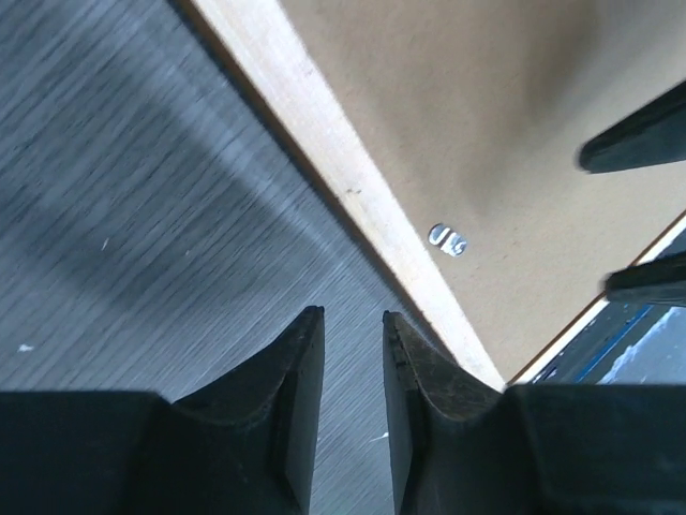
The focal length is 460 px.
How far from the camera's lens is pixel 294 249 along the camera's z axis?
0.157 meters

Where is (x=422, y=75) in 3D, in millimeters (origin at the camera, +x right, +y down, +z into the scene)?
(23, -53, 135)

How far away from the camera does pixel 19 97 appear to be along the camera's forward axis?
99 millimetres

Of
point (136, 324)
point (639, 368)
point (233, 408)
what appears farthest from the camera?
point (639, 368)

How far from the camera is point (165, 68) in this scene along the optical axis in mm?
110

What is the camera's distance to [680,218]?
27.7 cm

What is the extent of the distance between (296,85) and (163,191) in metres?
0.045

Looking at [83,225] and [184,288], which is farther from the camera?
[184,288]

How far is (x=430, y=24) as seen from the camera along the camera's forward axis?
0.128m

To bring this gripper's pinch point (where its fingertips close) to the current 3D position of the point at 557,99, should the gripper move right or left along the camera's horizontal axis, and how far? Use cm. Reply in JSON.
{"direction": "right", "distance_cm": 7.8}

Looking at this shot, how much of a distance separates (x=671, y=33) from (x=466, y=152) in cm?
11.6

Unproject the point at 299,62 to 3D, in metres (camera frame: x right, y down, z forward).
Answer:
(-0.011, -0.048, 0.115)

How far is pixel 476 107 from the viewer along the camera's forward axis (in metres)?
0.152

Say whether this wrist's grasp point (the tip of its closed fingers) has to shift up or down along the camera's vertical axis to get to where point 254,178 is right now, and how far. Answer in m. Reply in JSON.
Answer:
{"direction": "up", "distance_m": 0.042}

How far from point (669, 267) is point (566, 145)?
0.257 feet

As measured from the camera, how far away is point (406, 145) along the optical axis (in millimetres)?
144

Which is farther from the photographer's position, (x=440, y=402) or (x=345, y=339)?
(x=345, y=339)

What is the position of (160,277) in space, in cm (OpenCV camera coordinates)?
(-5.3, 0.6, 13.7)

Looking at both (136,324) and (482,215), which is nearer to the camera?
(136,324)

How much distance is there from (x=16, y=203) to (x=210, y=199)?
45mm

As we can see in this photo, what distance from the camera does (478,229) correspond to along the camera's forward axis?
0.602 ft

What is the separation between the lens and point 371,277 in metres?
0.183

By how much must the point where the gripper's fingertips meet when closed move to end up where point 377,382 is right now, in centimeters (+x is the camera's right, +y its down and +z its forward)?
(1.4, 4.2, 7.5)

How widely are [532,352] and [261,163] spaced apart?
209mm

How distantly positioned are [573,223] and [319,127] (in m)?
0.152

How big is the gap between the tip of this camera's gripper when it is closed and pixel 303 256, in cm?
2.7

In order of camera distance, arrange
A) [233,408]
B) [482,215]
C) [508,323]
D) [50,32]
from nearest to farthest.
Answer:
[233,408] → [50,32] → [482,215] → [508,323]
